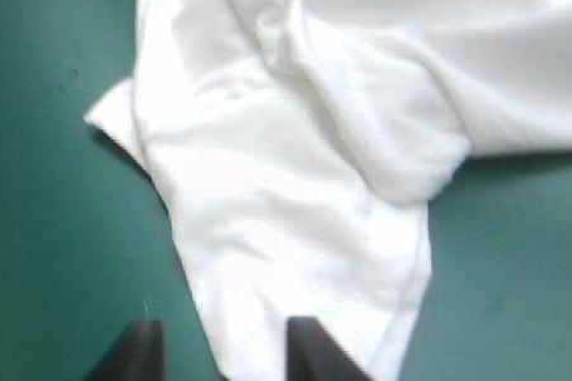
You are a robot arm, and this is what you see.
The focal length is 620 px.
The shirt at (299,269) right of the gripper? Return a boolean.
True

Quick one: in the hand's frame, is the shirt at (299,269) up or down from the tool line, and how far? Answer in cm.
Down: 4.8 cm.

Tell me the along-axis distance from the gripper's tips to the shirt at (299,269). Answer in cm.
~13.1 cm.

